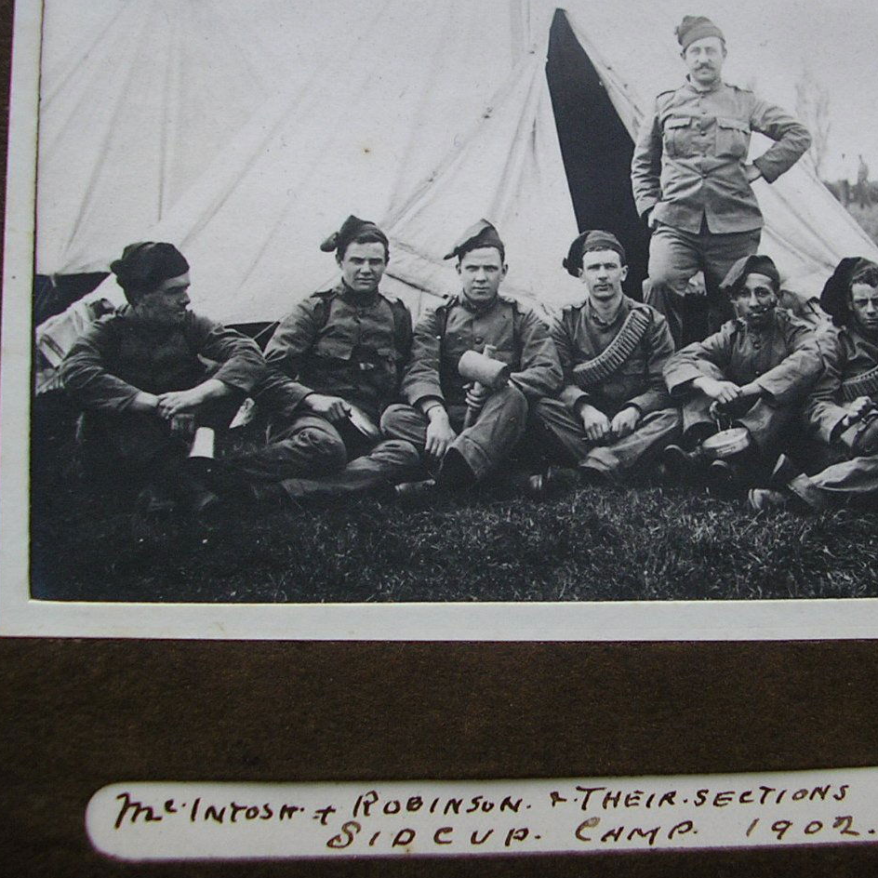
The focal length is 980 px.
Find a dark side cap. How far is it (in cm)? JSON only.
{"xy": [148, 265], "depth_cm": 352.1}
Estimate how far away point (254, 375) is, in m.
3.521
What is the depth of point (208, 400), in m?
3.500
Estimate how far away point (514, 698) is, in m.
3.418
